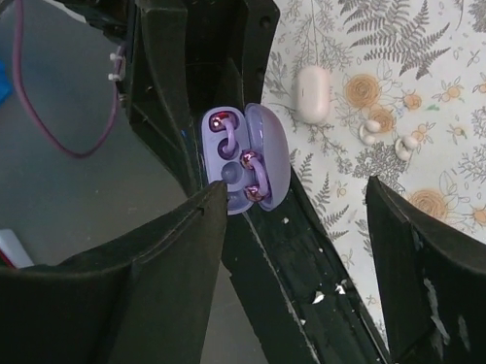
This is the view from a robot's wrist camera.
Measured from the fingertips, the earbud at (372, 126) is 28.2cm away.
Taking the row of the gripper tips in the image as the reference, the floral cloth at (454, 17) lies above it.
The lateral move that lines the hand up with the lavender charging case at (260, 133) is 2.2cm to the left.
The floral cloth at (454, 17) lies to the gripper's right.
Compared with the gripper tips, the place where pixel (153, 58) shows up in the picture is higher.
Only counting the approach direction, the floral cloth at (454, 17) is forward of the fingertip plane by 28.9cm.
